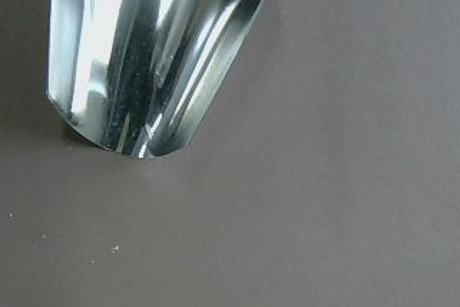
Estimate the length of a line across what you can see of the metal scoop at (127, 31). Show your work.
Real size ≈ 8.5 cm
Endpoints: (50, 28), (243, 36)
Size in pixels = √((243 - 50)² + (36 - 28)²) = 193 px
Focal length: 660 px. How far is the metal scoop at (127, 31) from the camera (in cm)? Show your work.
Distance from the camera = focal length · real size / size in pixels = 660 · 8.5 / 193 = 29.1 cm
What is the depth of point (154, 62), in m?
0.306
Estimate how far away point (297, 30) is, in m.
0.326
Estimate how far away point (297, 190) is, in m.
0.329
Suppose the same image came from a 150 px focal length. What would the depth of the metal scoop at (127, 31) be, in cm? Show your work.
Distance from the camera = focal length · real size / size in pixels = 150 · 8.5 / 193 = 6.6 cm
